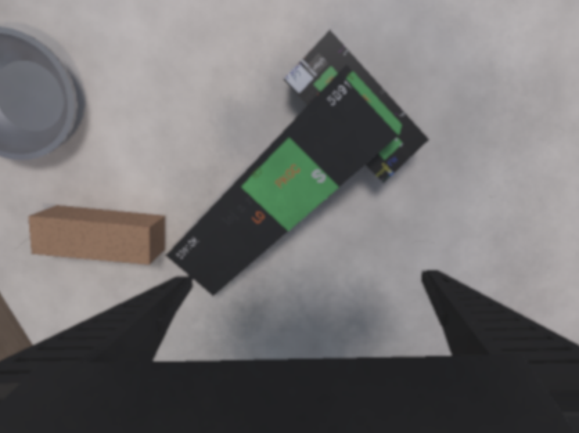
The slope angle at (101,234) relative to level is 0°.
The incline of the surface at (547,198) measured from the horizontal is 0°.
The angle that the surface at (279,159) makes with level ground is 19°.
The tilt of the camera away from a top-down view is 14°.
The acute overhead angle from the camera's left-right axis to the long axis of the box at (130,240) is 5°.
